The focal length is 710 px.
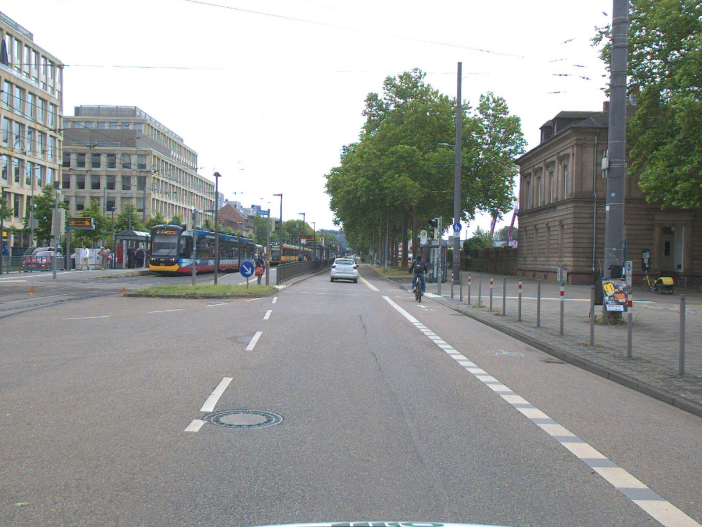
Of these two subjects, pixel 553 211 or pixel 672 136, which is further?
pixel 553 211

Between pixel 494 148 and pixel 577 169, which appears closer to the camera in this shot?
pixel 577 169

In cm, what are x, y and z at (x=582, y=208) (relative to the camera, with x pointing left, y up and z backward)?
(-1510, 343, -4624)

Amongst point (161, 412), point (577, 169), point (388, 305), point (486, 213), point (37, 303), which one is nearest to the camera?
point (161, 412)

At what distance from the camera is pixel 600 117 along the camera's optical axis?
47072mm

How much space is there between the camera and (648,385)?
943 cm

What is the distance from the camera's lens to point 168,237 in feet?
161

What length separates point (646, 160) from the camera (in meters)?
41.4

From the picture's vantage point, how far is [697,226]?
46.2 meters

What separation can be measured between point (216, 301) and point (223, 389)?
53.4 ft

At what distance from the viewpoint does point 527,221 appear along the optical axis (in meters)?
58.6

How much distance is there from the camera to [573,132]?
46101 millimetres

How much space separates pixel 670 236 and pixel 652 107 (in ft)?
35.1

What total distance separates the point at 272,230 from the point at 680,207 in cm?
2125

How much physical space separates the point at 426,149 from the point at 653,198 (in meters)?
33.0

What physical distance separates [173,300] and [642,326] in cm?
1465

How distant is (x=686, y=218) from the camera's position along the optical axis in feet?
151

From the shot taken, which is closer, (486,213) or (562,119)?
(562,119)

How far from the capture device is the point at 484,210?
7239 cm

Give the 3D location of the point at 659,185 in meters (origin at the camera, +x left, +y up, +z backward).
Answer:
(-16.10, 3.88, -36.95)

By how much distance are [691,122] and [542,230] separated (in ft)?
55.9

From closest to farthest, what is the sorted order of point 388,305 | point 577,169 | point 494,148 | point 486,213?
point 388,305, point 577,169, point 494,148, point 486,213

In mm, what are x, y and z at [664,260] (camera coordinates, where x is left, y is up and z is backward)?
(-21134, 222, -47839)
